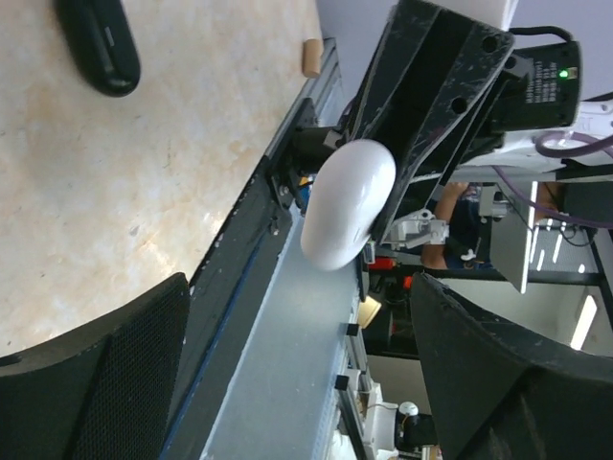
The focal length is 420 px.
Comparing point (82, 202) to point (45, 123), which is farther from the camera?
point (82, 202)

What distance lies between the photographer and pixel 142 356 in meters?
0.101

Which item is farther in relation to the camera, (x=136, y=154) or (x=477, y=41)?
(x=136, y=154)

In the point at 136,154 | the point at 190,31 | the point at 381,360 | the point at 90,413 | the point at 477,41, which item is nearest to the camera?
the point at 90,413

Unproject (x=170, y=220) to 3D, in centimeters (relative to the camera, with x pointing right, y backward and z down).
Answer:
(-10.7, -32.4, -0.7)

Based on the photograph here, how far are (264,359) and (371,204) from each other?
0.375 m

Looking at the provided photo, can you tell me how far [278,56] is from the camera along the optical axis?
0.522m

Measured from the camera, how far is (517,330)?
9.5cm

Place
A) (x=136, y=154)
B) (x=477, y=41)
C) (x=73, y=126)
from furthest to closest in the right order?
(x=136, y=154), (x=73, y=126), (x=477, y=41)

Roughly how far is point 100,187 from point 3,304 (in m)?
0.087

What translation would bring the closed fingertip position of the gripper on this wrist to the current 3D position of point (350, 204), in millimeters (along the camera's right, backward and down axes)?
(18, -6, -29)

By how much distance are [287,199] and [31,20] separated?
35.6 centimetres

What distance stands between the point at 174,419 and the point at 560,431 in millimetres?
324

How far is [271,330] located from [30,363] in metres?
0.451

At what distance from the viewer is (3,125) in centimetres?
19.7

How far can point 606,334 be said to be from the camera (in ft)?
12.904

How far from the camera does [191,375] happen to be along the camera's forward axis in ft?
1.154

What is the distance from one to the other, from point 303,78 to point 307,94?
0.026 m

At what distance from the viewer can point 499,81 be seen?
0.231m

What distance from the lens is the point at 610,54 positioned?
65.4cm

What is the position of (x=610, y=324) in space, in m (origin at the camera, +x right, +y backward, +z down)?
(2.908, -3.957, 0.903)

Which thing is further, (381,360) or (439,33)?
(381,360)

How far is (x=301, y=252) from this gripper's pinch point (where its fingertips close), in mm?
462

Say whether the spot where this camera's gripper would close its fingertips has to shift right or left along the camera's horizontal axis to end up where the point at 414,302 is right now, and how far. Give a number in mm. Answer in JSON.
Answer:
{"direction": "right", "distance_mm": 39}

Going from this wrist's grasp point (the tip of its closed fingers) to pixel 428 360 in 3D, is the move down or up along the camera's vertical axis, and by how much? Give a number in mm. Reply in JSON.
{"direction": "down", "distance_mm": 20}

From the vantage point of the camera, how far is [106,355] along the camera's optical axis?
0.082 meters

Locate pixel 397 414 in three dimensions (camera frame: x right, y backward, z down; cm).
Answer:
(22.2, -100.7, 44.9)
